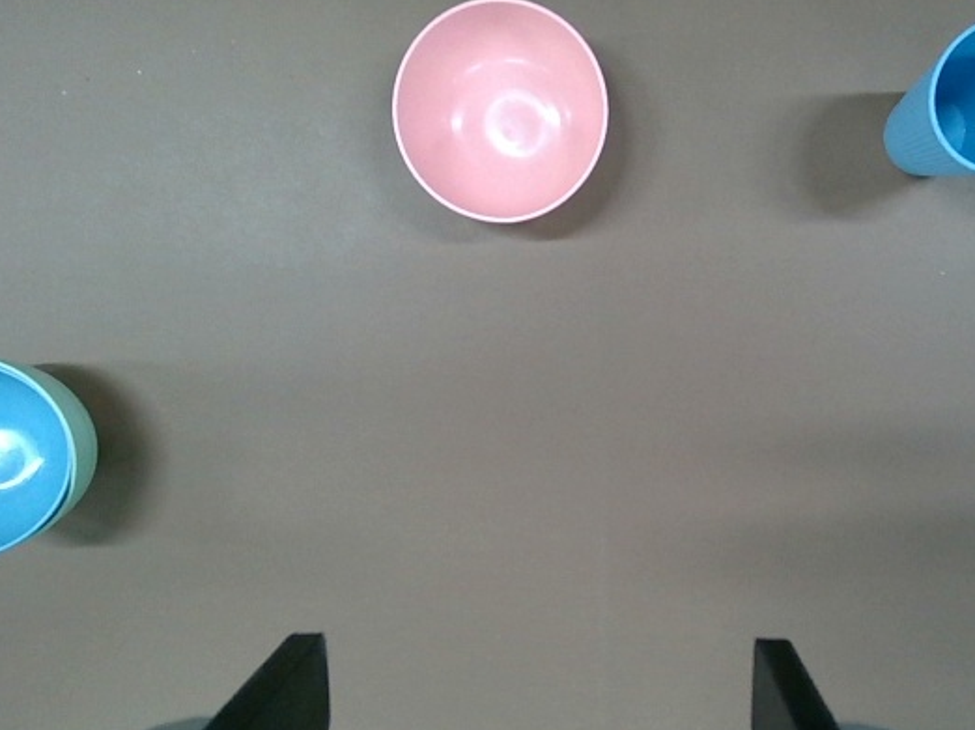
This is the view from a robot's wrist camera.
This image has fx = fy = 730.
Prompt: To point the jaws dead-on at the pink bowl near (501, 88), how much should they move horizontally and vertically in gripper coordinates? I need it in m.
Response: It's 0.048 meters left and 0.224 meters up.

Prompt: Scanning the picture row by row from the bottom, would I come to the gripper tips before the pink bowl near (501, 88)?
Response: Yes.

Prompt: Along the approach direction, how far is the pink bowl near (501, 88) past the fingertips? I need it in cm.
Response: Approx. 34.7 centimeters.

